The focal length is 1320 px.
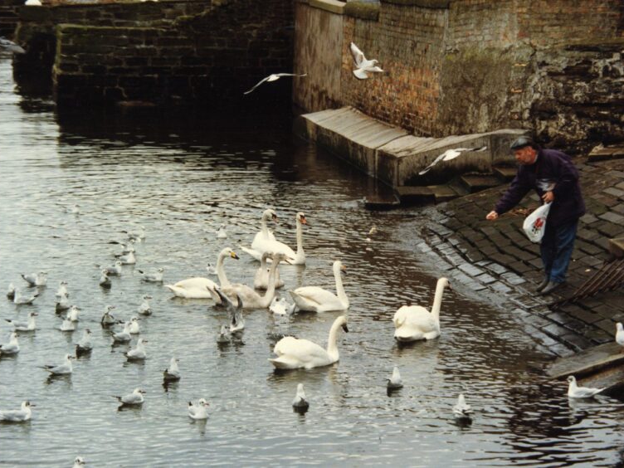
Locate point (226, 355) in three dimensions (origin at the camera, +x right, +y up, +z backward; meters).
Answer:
(-0.84, -1.20, -13.02)

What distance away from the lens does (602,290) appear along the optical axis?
1404cm

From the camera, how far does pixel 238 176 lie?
78.2 ft

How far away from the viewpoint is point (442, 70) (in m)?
21.7

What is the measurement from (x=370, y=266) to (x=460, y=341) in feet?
11.3

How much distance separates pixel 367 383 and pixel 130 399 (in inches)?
87.6

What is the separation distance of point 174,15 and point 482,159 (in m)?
18.7

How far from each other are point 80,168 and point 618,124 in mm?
9810

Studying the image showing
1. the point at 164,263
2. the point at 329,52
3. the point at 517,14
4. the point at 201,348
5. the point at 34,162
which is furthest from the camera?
the point at 329,52

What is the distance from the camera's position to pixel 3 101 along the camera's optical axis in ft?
113

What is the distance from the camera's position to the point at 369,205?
2045cm

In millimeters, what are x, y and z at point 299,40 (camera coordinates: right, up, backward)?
(-308, 4958, -33750)

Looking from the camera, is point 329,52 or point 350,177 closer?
point 350,177

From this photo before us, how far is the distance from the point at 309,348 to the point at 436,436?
2.16 metres

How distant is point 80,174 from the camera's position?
23.7m

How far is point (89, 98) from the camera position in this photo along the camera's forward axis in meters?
34.1

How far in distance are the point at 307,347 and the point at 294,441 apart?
1.98m

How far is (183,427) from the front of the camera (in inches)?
431

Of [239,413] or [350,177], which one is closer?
[239,413]

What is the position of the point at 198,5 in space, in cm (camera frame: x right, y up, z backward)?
(-320, 647, -3731)

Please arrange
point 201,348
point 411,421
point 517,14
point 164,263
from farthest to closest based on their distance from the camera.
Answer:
1. point 517,14
2. point 164,263
3. point 201,348
4. point 411,421

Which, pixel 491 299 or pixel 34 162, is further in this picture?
pixel 34 162

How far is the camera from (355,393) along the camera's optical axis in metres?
11.9
